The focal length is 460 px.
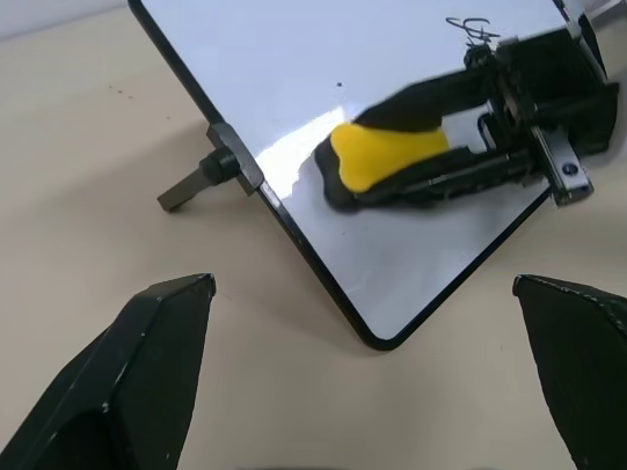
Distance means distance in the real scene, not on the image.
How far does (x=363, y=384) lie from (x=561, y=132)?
0.135 metres

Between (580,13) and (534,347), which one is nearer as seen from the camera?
(534,347)

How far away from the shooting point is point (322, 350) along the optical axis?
215 mm

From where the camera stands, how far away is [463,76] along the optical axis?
0.659 feet

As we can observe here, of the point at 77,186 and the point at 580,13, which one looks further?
the point at 77,186

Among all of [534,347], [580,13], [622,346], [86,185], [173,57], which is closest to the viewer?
[622,346]

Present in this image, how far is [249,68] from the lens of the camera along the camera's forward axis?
0.213m

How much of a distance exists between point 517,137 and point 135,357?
0.583 ft

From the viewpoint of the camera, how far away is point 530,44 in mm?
185

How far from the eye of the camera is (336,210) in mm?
212

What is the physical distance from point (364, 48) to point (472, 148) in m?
0.079

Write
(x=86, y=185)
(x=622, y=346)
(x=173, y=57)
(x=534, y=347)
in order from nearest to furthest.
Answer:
(x=622, y=346), (x=534, y=347), (x=173, y=57), (x=86, y=185)

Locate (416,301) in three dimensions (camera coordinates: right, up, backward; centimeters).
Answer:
(4.9, -3.2, -21.7)

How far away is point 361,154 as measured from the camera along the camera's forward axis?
20.0 cm

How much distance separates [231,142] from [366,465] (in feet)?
0.472

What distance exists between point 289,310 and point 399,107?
0.365 feet

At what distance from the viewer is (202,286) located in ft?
0.320

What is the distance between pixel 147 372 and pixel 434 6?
0.275 m

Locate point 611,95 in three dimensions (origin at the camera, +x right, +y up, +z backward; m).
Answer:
(0.115, 0.054, -0.174)

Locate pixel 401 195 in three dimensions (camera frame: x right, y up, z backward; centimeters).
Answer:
(3.8, 1.7, -19.5)

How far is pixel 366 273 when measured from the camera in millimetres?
210

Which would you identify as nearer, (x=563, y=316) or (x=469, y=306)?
(x=563, y=316)

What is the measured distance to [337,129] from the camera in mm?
202
